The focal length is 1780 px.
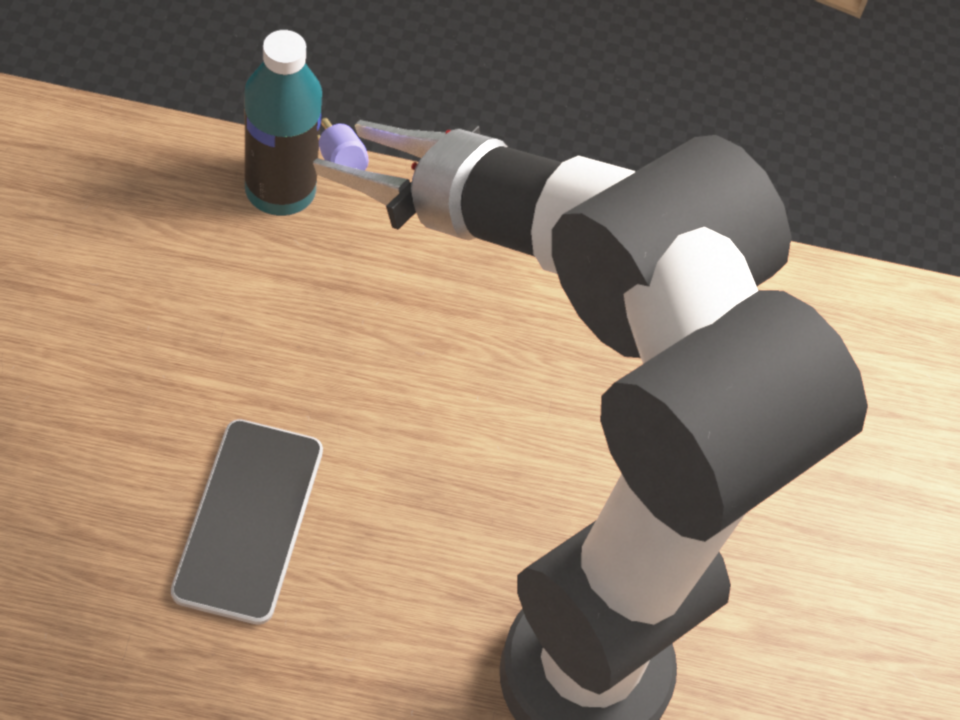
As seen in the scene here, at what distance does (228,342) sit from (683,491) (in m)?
0.56

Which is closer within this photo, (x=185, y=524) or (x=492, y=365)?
(x=185, y=524)

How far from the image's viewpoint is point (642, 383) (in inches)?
33.50

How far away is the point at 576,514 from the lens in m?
1.30

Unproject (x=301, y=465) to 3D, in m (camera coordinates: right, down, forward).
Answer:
(-0.128, 0.076, 1.283)

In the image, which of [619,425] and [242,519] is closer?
[619,425]

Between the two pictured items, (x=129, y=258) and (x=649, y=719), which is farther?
(x=129, y=258)

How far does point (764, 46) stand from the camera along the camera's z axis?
2793 mm

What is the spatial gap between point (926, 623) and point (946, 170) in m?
1.55

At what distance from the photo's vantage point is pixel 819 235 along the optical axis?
2.61 meters

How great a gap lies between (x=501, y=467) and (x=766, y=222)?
0.40 meters

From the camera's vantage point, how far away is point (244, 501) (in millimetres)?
1263

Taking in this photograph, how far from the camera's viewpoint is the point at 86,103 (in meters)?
1.44

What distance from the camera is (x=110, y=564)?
4.054 ft

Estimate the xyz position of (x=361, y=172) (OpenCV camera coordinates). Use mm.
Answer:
(-72, -114, 1086)

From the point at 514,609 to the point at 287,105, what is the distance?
399 millimetres

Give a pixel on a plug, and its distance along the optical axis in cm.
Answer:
(342, 146), 110.1 cm

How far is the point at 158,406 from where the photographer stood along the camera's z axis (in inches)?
51.34
